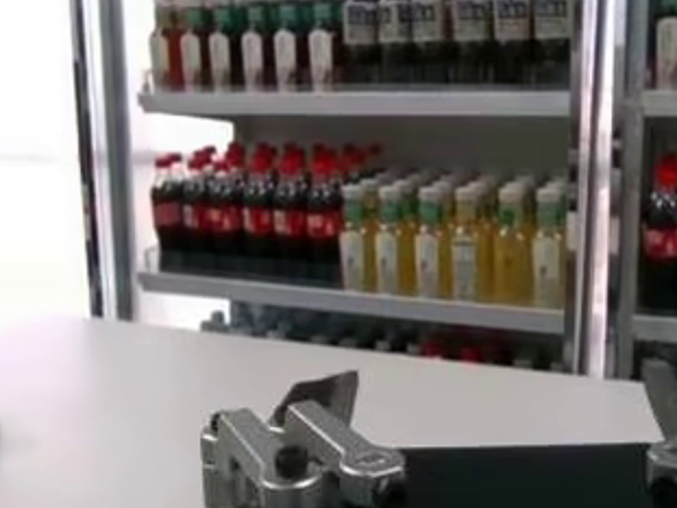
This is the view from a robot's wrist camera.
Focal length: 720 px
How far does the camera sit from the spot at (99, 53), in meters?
Roughly 2.355 meters from the viewpoint.
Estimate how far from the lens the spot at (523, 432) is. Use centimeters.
Roughly 58.2 centimeters.
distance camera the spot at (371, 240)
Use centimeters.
131.8 centimeters, roughly.
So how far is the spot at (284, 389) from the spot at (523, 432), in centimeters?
Just about 23.8 centimeters.
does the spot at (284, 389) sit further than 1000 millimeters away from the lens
No.
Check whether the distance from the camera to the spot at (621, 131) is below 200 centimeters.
Yes.
